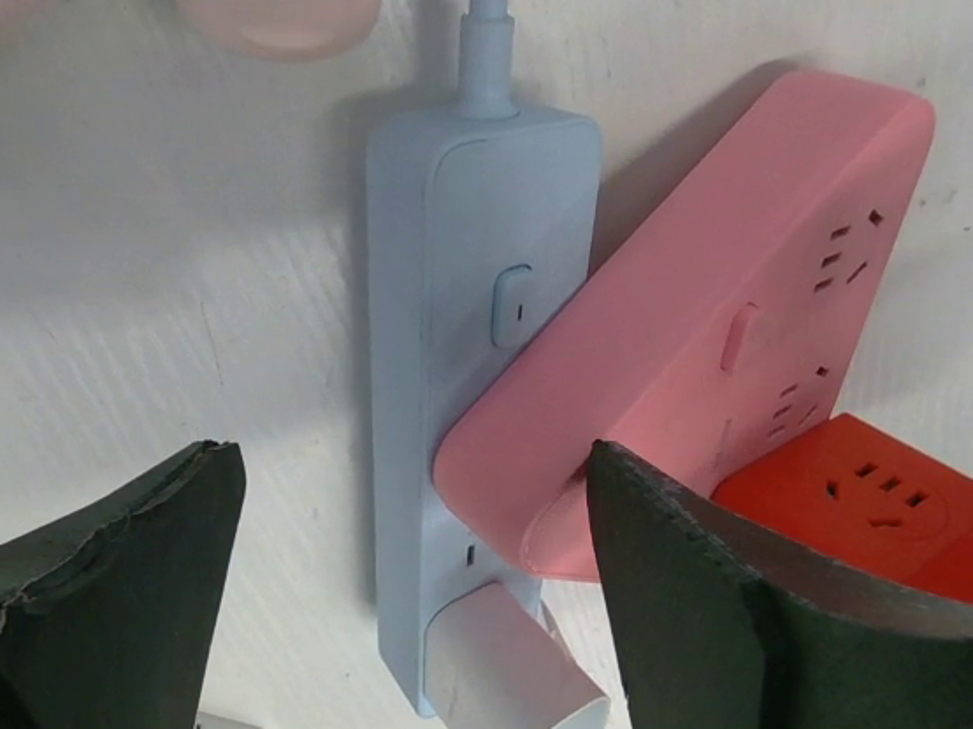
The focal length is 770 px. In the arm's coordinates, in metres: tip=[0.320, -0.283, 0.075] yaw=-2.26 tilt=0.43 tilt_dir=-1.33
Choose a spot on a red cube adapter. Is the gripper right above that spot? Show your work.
Red cube adapter: pixel (901, 508)
Spot straight below the gripper: (387, 403)
Error right in the picture: about 0.114 m
Error up in the picture: about -0.027 m
Picture right, in the arm's axes = (cos(yaw), sin(yaw)) = (cos(-2.26), sin(-2.26)) = (-0.636, -0.772)
Picture up, in the arm's axes = (-sin(yaw), cos(yaw)) = (0.772, -0.636)
Move = error right * picture right + error up * picture up = 0.114 * (-0.636, -0.772) + (-0.027) * (0.772, -0.636) = (-0.093, -0.071) m
Target = tip + move = (0.320, -0.283) + (-0.093, -0.071) = (0.227, -0.354) m
Length of the move = sqrt((-0.093)^2 + (-0.071)^2) = 0.117 m
Lined up (within 0.02 m)? 0.117 >= 0.02, so no
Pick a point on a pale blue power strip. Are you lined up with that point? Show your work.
Pale blue power strip: pixel (480, 341)
Spot straight below the gripper: (387, 403)
Error right in the picture: about 0.019 m
Error up in the picture: about 0.015 m
Picture right, in the arm's axes = (cos(yaw), sin(yaw)) = (cos(-2.26), sin(-2.26)) = (-0.636, -0.772)
Picture up, in the arm's axes = (-sin(yaw), cos(yaw)) = (0.772, -0.636)
Move = error right * picture right + error up * picture up = 0.019 * (-0.636, -0.772) + 0.015 * (0.772, -0.636) = (-0.001, -0.024) m
Target = tip + move = (0.320, -0.283) + (-0.001, -0.024) = (0.319, -0.307) m
Length of the move = sqrt((-0.001)^2 + (-0.024)^2) = 0.024 m
Lined up (within 0.02 m)? 0.024 >= 0.02, so no
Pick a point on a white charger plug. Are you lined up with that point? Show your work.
White charger plug: pixel (524, 684)
Spot straight below the gripper: (387, 403)
Error right in the picture: about 0.023 m
Error up in the picture: about -0.059 m
Picture right, in the arm's axes = (cos(yaw), sin(yaw)) = (cos(-2.26), sin(-2.26)) = (-0.636, -0.772)
Picture up, in the arm's axes = (-sin(yaw), cos(yaw)) = (0.772, -0.636)
Move = error right * picture right + error up * picture up = 0.023 * (-0.636, -0.772) + (-0.059) * (0.772, -0.636) = (-0.060, 0.020) m
Target = tip + move = (0.320, -0.283) + (-0.060, 0.020) = (0.260, -0.263) m
Length of the move = sqrt((-0.060)^2 + 0.020^2) = 0.063 m
Lined up (within 0.02 m)? 0.063 >= 0.02, so no
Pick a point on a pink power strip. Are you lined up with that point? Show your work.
Pink power strip: pixel (699, 324)
Spot straight below the gripper: (387, 403)
Error right in the picture: about 0.058 m
Error up in the picture: about 0.023 m
Picture right, in the arm's axes = (cos(yaw), sin(yaw)) = (cos(-2.26), sin(-2.26)) = (-0.636, -0.772)
Picture up, in the arm's axes = (-sin(yaw), cos(yaw)) = (0.772, -0.636)
Move = error right * picture right + error up * picture up = 0.058 * (-0.636, -0.772) + 0.023 * (0.772, -0.636) = (-0.019, -0.059) m
Target = tip + move = (0.320, -0.283) + (-0.019, -0.059) = (0.301, -0.342) m
Length of the move = sqrt((-0.019)^2 + (-0.059)^2) = 0.062 m
Lined up (within 0.02 m)? 0.062 >= 0.02, so no
